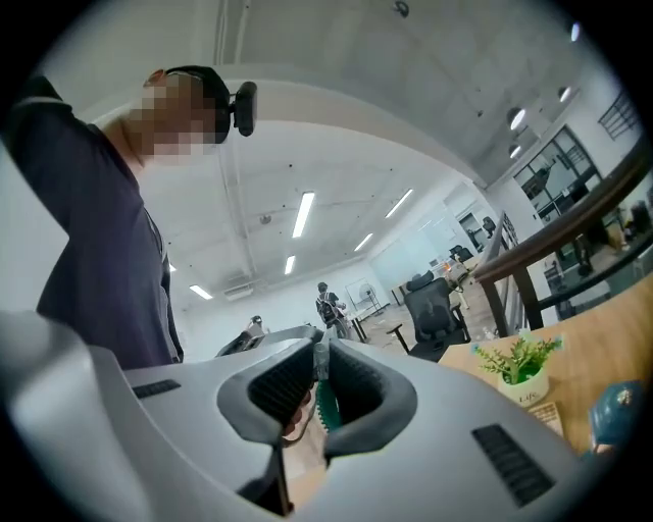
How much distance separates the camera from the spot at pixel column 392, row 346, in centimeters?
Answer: 251.4 cm or so.
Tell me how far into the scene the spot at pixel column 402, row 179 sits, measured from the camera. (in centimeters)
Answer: About 395.1 cm.
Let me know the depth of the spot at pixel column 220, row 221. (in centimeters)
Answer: I'd estimate 267.5 cm.
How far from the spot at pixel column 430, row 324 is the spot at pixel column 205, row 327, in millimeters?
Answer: About 5773 mm, straight-line.
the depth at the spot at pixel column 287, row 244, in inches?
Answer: Its depth is about 179.7 in.
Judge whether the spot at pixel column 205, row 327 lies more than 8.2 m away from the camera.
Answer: No
